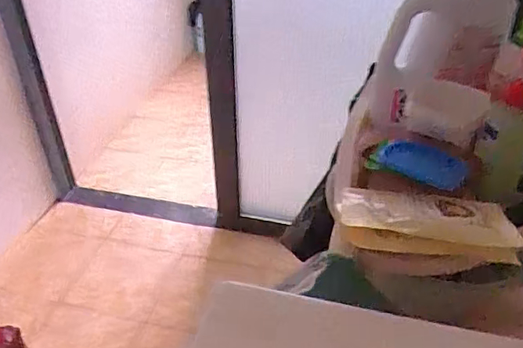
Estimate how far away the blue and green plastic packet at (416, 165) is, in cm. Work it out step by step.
Edges: (371, 149), (468, 177)
Real span ≈ 12.5 cm
Span in pixels = √((468 - 371)² + (177 - 149)²) = 101 px
Focal length ≈ 500 px
Distance = focal length × real span / span in pixels = 500 × 12.5 / 101 = 61.9 cm
